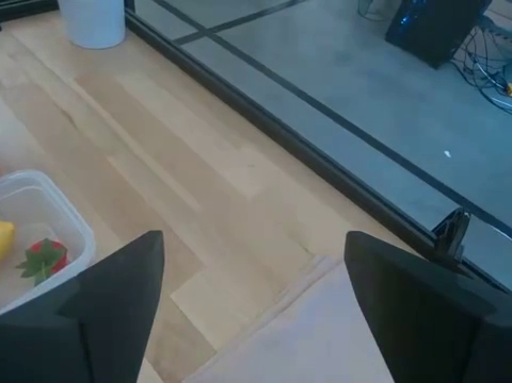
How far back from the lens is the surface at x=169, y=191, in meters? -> 0.396 meters.
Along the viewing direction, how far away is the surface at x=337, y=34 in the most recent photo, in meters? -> 2.699 meters.
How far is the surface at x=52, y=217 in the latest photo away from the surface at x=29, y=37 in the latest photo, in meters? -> 0.377 meters.
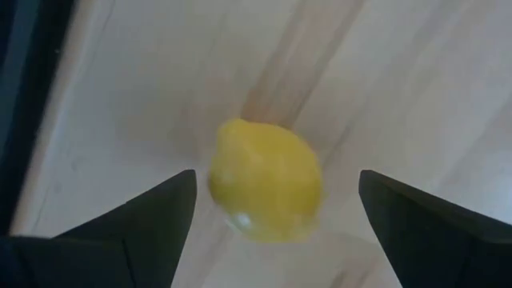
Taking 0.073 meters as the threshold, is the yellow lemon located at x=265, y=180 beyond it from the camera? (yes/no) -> Yes.
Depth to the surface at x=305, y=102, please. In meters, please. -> 0.117 meters.
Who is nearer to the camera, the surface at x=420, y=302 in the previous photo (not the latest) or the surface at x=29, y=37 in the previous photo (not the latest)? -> The surface at x=420, y=302 in the previous photo (not the latest).
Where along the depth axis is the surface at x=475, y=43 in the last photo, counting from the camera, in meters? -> 0.117 meters.
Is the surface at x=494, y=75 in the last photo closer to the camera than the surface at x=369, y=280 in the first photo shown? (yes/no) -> No.
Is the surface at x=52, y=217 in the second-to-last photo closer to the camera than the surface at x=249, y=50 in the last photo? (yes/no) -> No.
